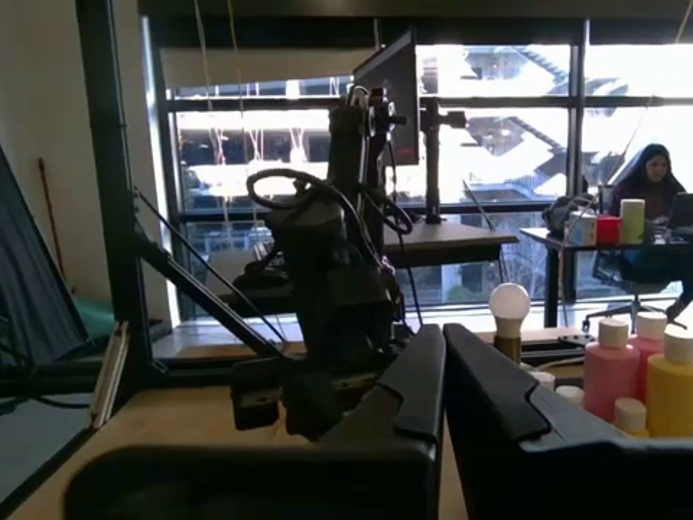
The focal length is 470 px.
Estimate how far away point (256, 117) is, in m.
3.471
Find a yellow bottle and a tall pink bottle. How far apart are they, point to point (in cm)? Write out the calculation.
Yellow bottle: at (679, 377), depth: about 40.2 cm
Tall pink bottle: at (612, 358), depth: about 43.8 cm
Difference in the image plane: about 4.3 cm
Depth difference = 43.8 - 40.2 = 3.6 cm
Straight-line distance = sqrt(difference in the image plane^2 + depth difference^2) = sqrt(4.3^2 + 3.6^2) = 5.6 cm
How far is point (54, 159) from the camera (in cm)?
333.0
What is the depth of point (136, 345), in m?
0.687
